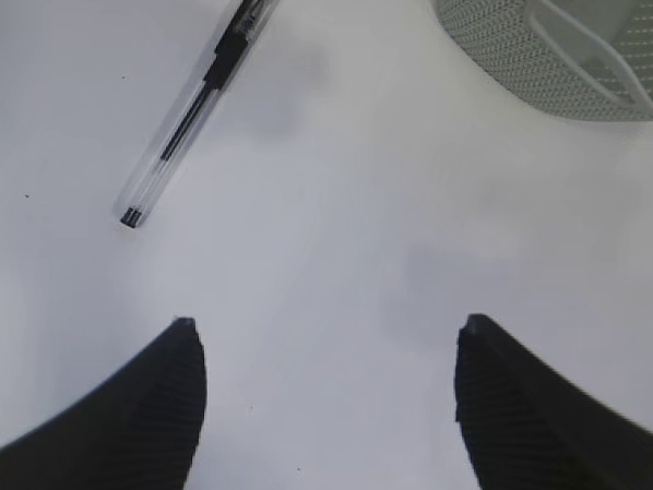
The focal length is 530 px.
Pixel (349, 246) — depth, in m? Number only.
0.310
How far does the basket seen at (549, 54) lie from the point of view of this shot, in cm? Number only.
25.8
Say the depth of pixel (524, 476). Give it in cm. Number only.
8.7
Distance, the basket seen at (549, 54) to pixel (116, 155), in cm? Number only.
21.9
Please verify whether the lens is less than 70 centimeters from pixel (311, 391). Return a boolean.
True
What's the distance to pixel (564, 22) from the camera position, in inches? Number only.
9.1
